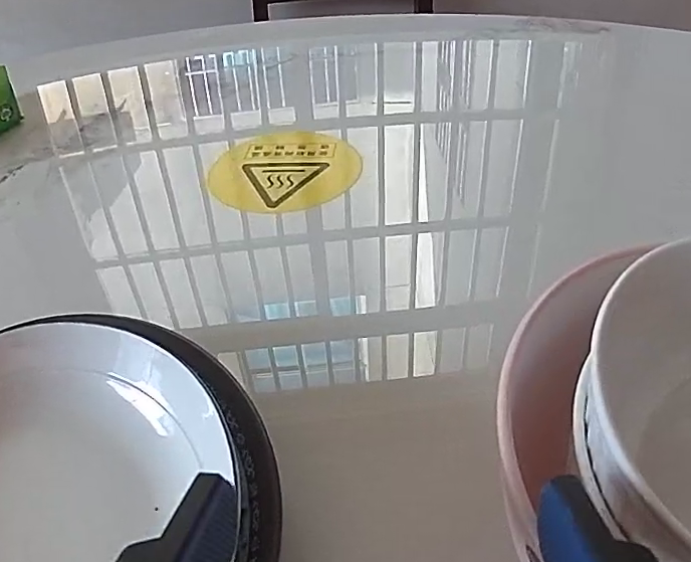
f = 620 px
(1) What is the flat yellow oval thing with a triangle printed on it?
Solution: A warning sticker
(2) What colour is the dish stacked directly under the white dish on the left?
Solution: Black
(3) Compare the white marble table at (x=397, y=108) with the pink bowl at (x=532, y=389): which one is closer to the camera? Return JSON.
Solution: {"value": "pink bowl"}
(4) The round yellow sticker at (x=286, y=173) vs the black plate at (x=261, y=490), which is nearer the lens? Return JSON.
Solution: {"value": "black plate"}
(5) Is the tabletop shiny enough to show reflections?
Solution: Yes, it is
